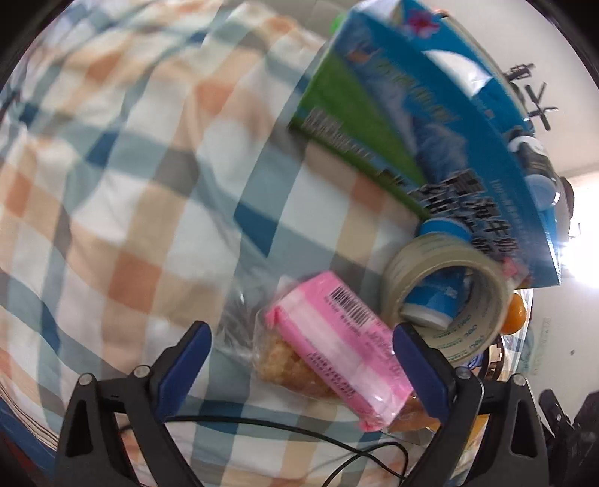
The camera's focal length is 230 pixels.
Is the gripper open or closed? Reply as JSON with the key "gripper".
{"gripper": "open"}
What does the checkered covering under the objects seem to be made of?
It seems to be made of fabric.
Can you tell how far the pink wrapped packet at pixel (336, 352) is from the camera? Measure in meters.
0.105
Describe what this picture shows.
A gripper is poised around a pink wrapped packet on a checkered cloth, with a roll of tape, a blue and white bottle and a blue and green box nearby.
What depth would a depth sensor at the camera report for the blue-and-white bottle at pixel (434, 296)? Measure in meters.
0.144
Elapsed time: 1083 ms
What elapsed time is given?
The elapsed time is 1083 ms.
